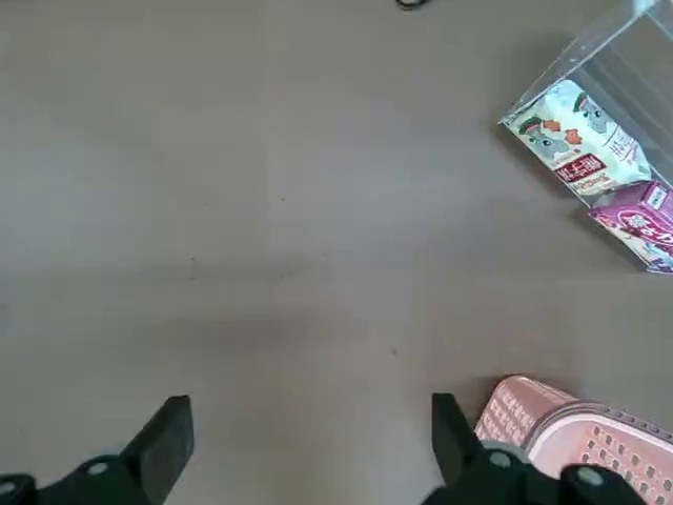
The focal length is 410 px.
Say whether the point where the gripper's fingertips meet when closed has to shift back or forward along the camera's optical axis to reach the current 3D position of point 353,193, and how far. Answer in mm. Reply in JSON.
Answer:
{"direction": "forward", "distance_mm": 429}

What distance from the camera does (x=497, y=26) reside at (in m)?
0.57

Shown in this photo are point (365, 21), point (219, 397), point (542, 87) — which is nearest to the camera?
point (542, 87)

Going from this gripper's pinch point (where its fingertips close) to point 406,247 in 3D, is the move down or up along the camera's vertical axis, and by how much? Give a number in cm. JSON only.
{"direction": "up", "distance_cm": 6.4}

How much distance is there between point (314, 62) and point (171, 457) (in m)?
0.56

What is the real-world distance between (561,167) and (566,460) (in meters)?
0.44

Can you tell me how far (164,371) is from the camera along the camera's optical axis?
0.60 meters

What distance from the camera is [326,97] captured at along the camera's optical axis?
0.57 m

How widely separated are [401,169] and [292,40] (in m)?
0.24

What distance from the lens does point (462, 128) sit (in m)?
0.58

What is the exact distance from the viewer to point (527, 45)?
56.9 centimetres

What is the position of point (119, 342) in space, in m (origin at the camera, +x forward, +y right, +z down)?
(0.598, -0.323, 0.130)

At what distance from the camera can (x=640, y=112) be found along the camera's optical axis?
474 millimetres

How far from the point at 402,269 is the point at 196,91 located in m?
0.39

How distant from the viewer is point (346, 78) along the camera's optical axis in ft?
1.87

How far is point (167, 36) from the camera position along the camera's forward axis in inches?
22.24

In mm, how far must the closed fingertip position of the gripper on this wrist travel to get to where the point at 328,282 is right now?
440

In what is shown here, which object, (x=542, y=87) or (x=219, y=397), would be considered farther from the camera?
(x=219, y=397)

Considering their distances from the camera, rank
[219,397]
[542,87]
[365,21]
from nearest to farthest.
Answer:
1. [542,87]
2. [365,21]
3. [219,397]

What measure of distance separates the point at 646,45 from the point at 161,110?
59.7 cm

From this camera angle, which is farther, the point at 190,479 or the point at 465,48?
the point at 190,479

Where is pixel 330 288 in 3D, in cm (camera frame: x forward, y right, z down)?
(59.6, -1.0, 5.0)

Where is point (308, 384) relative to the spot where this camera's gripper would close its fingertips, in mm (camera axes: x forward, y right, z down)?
(451, -35, 140)

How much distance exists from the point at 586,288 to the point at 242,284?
20.03 inches

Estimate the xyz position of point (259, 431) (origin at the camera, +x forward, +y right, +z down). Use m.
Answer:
(0.612, -0.119, 0.268)

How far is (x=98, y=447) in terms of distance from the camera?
0.61 metres

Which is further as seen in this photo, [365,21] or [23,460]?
[23,460]
